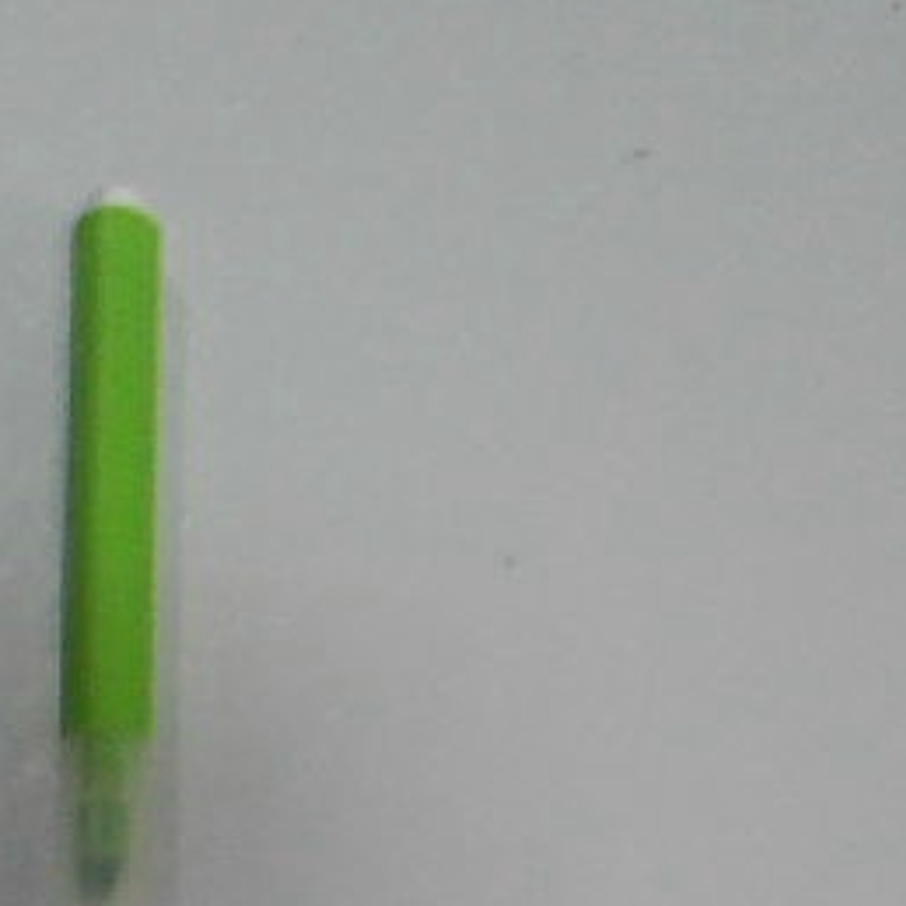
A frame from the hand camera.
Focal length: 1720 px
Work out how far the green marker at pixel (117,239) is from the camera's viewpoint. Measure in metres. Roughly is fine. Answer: about 0.30 metres
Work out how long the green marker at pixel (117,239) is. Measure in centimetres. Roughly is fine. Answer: about 12 centimetres
